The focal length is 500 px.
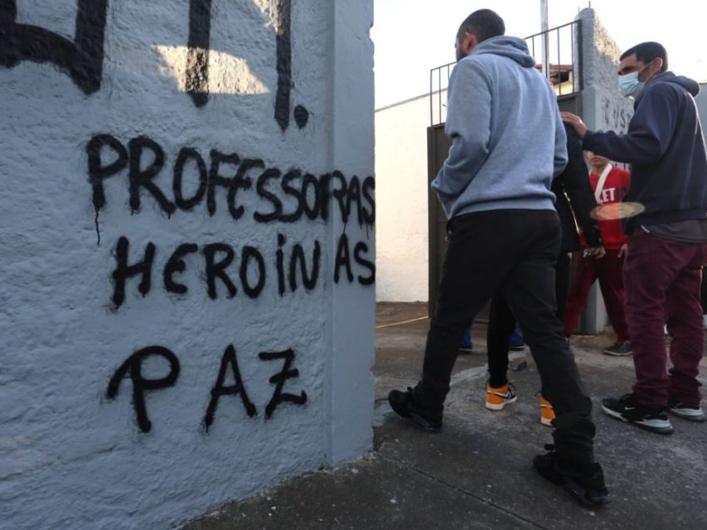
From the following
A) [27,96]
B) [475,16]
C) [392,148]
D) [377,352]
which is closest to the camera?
[27,96]

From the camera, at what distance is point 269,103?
1883 mm

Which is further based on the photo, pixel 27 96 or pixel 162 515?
pixel 162 515

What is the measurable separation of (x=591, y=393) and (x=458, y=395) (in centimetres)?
82

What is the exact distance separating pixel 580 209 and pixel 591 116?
8.78 ft

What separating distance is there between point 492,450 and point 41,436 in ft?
5.77

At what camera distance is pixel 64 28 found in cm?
143

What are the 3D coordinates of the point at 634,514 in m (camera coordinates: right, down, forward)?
(1.00, 0.89, 1.79)

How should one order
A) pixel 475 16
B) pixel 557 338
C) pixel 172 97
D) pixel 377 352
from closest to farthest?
pixel 172 97 < pixel 557 338 < pixel 475 16 < pixel 377 352

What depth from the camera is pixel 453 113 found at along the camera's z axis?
2.06 m

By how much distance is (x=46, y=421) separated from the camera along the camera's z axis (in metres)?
1.41

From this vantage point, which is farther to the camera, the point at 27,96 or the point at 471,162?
the point at 471,162

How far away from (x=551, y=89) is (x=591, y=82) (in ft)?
9.75

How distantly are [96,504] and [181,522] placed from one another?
30cm

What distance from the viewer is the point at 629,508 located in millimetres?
1830

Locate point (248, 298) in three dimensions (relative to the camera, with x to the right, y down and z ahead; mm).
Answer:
(-384, 123, 1828)

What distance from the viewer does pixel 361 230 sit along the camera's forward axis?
2.17 meters

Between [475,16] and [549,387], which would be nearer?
[549,387]

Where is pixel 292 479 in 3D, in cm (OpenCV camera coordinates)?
(-24, 85, 198)

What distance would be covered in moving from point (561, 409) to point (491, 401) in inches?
34.1

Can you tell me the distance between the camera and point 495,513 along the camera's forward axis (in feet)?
5.89

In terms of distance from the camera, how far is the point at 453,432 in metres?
2.43

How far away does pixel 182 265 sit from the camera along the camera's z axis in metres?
1.67
